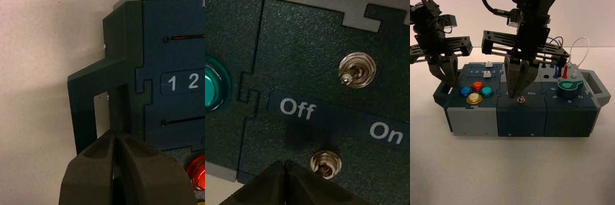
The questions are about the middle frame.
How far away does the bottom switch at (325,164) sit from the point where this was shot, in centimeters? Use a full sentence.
The bottom switch at (325,164) sits 15 cm from the camera.
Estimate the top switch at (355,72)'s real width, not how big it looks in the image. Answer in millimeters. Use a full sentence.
The breadth of the top switch at (355,72) is about 17 mm.
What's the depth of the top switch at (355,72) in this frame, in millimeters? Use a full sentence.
The depth of the top switch at (355,72) is 127 mm.
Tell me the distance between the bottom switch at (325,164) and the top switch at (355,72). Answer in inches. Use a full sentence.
The distance separating the bottom switch at (325,164) and the top switch at (355,72) is roughly 2 in.
